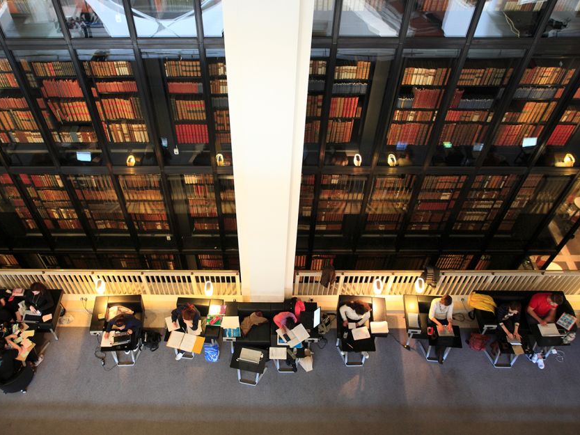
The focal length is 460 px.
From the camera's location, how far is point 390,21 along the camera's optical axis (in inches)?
175

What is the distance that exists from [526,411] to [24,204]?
6.63 meters

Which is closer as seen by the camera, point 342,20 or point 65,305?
point 342,20

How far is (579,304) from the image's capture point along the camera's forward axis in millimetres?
6004

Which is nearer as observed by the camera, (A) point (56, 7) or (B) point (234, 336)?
(A) point (56, 7)

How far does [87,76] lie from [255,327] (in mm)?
3353

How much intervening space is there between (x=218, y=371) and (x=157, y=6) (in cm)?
398

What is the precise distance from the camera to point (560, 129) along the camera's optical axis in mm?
5496

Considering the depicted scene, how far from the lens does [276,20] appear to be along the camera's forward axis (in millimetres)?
3212

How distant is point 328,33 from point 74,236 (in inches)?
178

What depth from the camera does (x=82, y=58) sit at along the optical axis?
181 inches

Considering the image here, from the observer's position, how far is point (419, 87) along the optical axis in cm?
502

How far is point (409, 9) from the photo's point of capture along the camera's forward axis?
435 centimetres

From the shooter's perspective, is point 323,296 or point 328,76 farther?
point 323,296

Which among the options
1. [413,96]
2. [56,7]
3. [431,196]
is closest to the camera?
[56,7]

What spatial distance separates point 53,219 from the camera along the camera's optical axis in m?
6.24

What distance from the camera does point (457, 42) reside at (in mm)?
4604

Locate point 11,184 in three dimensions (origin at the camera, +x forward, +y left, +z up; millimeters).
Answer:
(5681, 3580, 429)

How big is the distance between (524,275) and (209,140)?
165 inches

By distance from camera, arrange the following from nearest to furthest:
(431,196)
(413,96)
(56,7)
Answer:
(56,7), (413,96), (431,196)

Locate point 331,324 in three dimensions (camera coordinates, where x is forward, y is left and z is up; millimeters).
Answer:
(5687, -512, -1330)

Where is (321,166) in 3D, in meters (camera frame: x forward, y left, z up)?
(5.58, -0.38, 0.62)

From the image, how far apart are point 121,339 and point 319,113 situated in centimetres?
344
